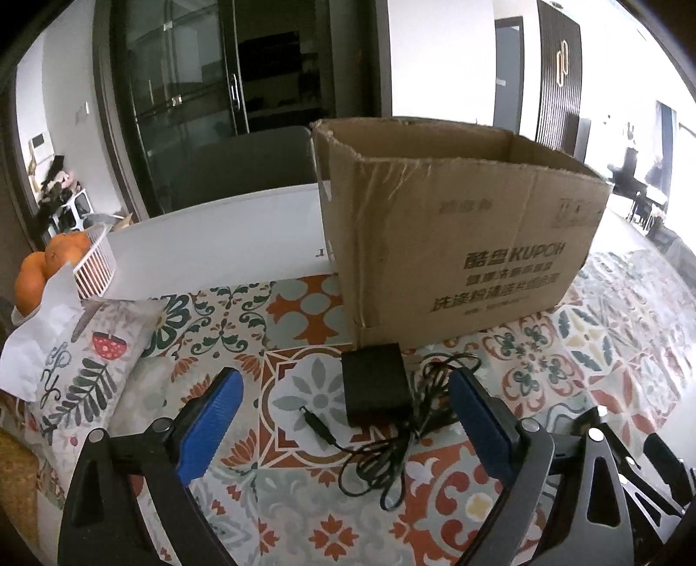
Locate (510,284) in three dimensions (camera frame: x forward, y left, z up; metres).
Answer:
(0.173, -0.124, 0.009)

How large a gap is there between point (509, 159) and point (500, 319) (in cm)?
19.5

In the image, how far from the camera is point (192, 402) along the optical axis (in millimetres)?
80

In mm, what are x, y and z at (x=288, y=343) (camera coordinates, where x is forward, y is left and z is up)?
(223, 48, -40)

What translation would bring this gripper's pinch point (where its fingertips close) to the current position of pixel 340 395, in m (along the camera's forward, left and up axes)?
(0.056, 0.003, -0.037)

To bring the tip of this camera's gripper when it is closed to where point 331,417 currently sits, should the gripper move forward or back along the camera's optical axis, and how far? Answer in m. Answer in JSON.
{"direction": "forward", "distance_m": 0.043}

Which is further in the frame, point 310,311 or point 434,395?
point 310,311

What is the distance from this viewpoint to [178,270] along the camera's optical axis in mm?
318

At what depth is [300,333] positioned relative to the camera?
0.753ft

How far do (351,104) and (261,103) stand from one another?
1033 millimetres

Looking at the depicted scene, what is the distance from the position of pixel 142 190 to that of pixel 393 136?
169.8 cm

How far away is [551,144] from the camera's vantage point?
178.2 centimetres

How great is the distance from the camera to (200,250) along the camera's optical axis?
1.147 feet

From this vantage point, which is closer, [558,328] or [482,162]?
[482,162]

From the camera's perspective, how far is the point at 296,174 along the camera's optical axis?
1.707 feet

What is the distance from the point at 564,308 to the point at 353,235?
26.7 centimetres

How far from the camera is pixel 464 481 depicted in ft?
0.425

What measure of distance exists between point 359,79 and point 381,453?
1570 mm

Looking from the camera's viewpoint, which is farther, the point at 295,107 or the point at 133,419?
the point at 295,107

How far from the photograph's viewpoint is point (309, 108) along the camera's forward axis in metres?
1.797

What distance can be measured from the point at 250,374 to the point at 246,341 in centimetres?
3.6

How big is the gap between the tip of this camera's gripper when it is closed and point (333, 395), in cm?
6.7

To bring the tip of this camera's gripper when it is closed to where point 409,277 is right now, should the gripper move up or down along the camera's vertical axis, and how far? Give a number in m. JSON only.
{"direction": "up", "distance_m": 0.045}

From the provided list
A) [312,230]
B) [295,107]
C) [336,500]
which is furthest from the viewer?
[295,107]

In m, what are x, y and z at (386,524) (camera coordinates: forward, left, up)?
(0.116, -0.025, -0.138)

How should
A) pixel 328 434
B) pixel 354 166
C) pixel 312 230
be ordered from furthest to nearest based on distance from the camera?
pixel 312 230
pixel 328 434
pixel 354 166

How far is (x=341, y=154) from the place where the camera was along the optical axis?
0.115 meters
